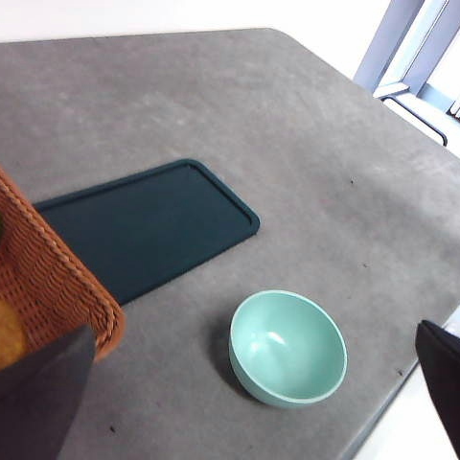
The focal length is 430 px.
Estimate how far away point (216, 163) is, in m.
0.67
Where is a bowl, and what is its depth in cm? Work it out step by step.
Pixel: (287, 349)
Endpoints: (287, 291), (287, 406)
Span in the image = 406 − 291 = 115 px
Physical span ≈ 11.8 cm
Depth = focal length × physical span / span in the image = 430 × 11.8 / 115 = 44.1 cm
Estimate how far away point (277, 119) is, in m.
0.83
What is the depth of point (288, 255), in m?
0.58
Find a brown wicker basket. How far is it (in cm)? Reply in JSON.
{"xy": [32, 270], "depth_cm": 41.0}
